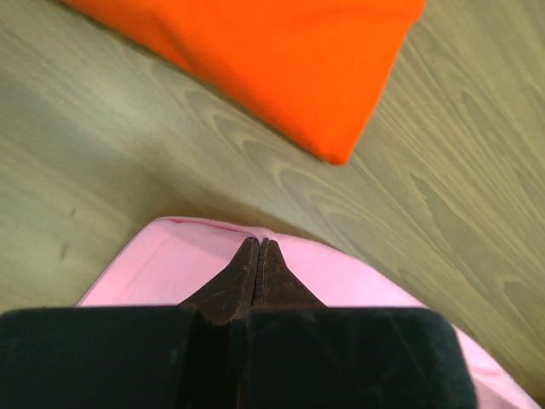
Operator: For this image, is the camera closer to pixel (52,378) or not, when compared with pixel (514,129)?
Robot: yes
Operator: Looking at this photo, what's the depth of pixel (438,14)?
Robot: around 28.4 cm
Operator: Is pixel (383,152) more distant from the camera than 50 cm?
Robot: no
